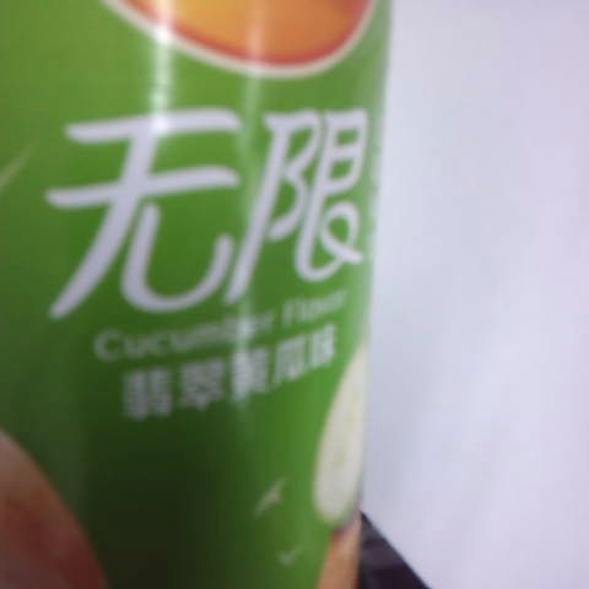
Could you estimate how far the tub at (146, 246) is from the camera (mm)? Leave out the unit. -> 61
